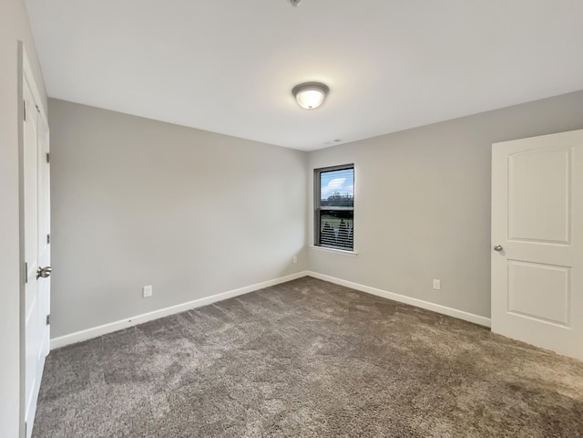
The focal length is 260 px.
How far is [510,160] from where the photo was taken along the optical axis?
2564 millimetres

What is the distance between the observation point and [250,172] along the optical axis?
396 cm

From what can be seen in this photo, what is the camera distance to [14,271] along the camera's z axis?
1.11 metres

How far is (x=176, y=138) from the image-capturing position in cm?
317

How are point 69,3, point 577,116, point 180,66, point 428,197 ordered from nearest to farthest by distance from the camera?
point 69,3, point 180,66, point 577,116, point 428,197

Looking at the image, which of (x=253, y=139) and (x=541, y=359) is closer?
(x=541, y=359)

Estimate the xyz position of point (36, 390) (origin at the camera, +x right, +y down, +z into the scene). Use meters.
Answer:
(-1.76, 1.18, 1.78)

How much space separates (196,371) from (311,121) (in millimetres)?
2828

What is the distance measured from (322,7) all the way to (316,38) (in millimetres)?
249

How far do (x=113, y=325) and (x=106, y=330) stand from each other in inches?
2.9

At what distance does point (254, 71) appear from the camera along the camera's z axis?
79.1 inches

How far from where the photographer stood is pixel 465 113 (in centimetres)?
288

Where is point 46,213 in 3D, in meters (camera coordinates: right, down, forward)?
(-2.12, -0.05, 2.23)

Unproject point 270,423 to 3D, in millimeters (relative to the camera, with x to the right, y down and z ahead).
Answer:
(-131, 1255, 1582)

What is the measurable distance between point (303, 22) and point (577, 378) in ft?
10.6

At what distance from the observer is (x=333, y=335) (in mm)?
2670

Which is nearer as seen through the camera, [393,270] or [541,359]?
[541,359]

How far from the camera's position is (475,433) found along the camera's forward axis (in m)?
1.51

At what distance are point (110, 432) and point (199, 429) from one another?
0.52 m

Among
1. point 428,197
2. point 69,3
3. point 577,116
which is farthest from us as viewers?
point 428,197

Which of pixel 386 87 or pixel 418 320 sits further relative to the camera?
pixel 418 320

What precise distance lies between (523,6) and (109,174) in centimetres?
350

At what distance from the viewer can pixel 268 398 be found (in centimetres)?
179
